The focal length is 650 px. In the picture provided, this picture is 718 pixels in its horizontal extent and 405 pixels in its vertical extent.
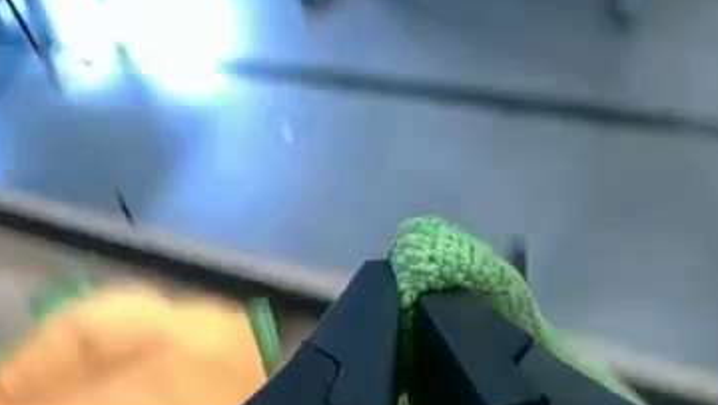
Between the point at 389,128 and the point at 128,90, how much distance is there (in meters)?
1.036

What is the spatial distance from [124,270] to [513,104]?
1.637 metres

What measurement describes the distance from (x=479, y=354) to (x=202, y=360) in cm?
39.2

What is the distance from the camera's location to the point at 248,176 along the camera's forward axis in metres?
1.940

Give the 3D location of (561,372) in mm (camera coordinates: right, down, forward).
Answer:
(21, 18, 69)

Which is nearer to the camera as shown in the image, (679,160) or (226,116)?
(679,160)

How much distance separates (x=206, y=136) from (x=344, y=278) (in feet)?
5.500

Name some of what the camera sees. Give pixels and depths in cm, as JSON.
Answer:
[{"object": "green towel", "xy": [453, 252], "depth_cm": 9.9}]

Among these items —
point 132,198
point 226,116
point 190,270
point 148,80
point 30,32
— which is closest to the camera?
point 190,270

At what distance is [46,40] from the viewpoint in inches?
107.47

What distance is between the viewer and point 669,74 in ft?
6.632

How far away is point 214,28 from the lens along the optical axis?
258.6cm

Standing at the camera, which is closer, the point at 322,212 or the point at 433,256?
the point at 433,256

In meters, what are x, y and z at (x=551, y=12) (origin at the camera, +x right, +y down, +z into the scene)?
(0.695, -0.686, 2.334)

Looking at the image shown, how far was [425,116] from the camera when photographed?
202.5 cm

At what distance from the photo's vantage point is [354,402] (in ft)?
0.204

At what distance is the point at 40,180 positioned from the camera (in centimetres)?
207.3

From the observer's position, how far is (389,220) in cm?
173.9
